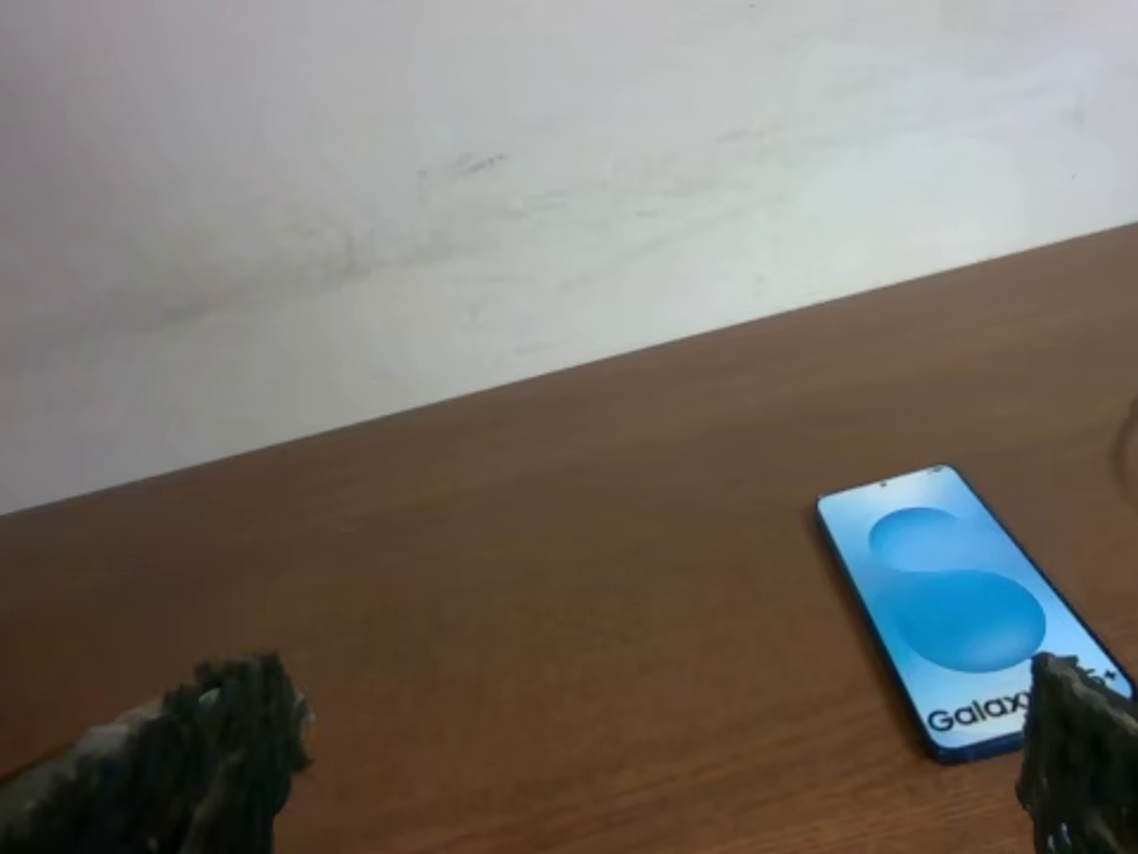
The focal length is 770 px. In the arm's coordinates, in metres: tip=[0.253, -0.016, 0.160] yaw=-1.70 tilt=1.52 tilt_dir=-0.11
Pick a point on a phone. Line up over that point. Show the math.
Phone: at (966, 606)
Going straight down, the gripper lands: below the picture
Error right in the picture ≈ 0.084 m
Error up in the picture ≈ 0.172 m
Picture right, in the arm's axes = (cos(yaw), sin(yaw)) = (cos(-1.70), sin(-1.70)) = (-0.129, -0.992)
Picture up, in the arm's axes = (-sin(yaw), cos(yaw)) = (0.992, -0.129)
Move = error right * picture right + error up * picture up = 0.084 * (-0.129, -0.992) + 0.172 * (0.992, -0.129) = (0.160, -0.106) m
Target = tip + move = (0.253, -0.016) + (0.160, -0.106) = (0.413, -0.122) m
Distance to move = sqrt(0.160^2 + (-0.106)^2) = 0.192 m
Already lined up (within 0.02 m)? 0.192 >= 0.02, so no
